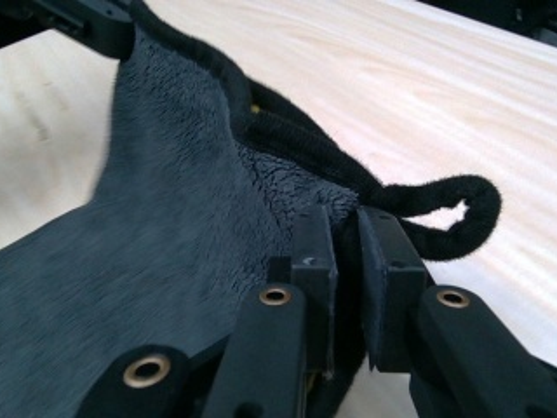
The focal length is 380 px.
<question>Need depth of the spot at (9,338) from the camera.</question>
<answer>0.194 m</answer>
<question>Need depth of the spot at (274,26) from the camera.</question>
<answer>0.356 m</answer>
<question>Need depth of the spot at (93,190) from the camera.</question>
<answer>0.256 m</answer>
